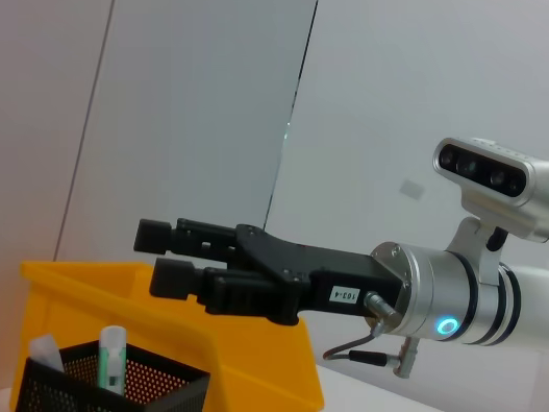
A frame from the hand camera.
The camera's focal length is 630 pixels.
what depth is the holder at column 108, row 410 at 30.2 cm.
what is distance of the glue stick at column 110, row 359 to the camera 36.2 cm.
Give me the range from the camera to point column 259, row 347. 53.2 cm.
Quick one: depth of point column 222, row 44? 72.4 cm.
